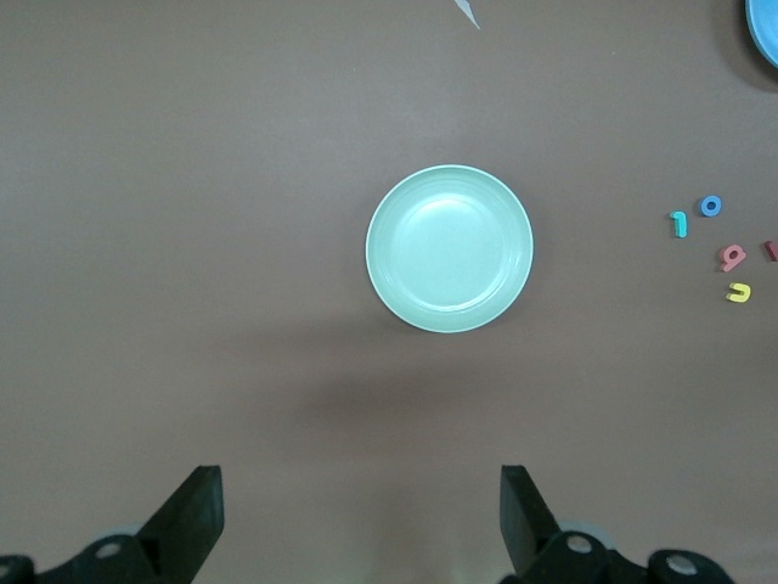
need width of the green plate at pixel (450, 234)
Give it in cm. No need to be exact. About 20 centimeters
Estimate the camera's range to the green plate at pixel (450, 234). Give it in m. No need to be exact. About 0.57 meters
